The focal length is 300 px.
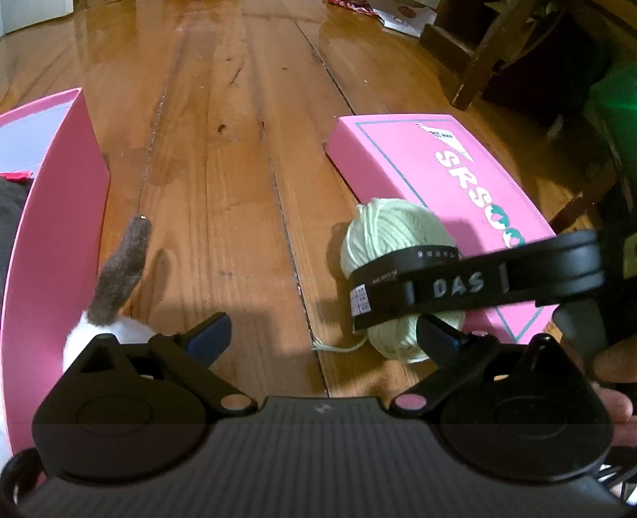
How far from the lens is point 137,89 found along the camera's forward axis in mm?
323

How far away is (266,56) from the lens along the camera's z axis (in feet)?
1.439

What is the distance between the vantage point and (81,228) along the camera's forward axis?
0.542 feet

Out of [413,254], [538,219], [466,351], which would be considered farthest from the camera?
[538,219]

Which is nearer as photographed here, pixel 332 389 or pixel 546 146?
pixel 332 389

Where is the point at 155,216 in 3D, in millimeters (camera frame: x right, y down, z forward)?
(-145, -26, 231)

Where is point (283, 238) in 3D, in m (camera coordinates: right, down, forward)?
(-0.033, -0.007, 0.250)

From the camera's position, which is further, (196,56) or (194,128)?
(196,56)

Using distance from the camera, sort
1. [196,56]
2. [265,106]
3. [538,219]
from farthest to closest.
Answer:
1. [196,56]
2. [265,106]
3. [538,219]

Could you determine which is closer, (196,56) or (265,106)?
(265,106)

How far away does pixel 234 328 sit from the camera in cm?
20.0

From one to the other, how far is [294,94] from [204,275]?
29.4cm

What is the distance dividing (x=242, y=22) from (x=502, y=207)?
675mm

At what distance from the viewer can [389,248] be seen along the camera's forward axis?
181 mm

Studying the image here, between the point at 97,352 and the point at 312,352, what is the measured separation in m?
0.154

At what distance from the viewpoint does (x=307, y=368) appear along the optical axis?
0.647 feet

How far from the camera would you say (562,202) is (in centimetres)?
44.4

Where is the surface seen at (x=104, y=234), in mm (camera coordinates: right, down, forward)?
(-189, -10, 208)

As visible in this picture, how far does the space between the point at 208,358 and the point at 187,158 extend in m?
0.230

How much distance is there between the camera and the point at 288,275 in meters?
0.233

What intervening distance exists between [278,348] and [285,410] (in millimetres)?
149

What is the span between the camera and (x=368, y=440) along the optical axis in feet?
0.157

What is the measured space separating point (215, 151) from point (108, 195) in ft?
0.395
